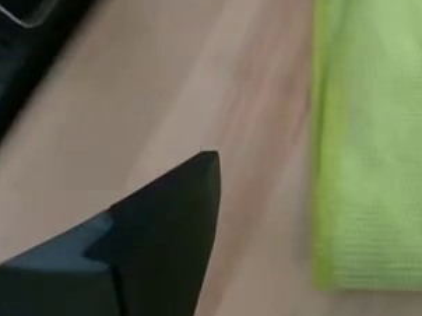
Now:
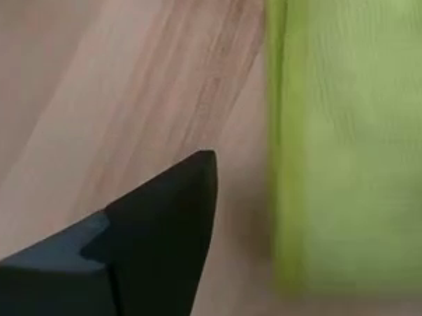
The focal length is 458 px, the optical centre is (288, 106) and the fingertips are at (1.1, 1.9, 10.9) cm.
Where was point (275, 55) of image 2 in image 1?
[318, 106]
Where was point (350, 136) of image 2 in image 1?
[373, 171]
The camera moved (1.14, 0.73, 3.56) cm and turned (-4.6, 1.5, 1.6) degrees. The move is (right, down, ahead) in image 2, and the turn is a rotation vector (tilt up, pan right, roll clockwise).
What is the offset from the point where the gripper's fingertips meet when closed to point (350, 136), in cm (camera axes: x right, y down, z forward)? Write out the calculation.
Match in image 1: (373, 171)
Lens distortion: too large to triangulate
Depth by eye ≈ 12.1 cm
Right of the camera = (x - centre x) × depth / focal length = (350 - 288) × 12.1 / 458 = 1.6 cm
Down from the camera = (y - centre y) × depth / focal length = (136 - 106) × 12.1 / 458 = 0.8 cm
Offset = (right, down, depth) - fingertips = (1.6, 0.8, 12.1) - (1.1, 1.9, 10.9) = (0.5, -1.1, 1.2) cm
Would the fingertips close on that exact spot? maybe
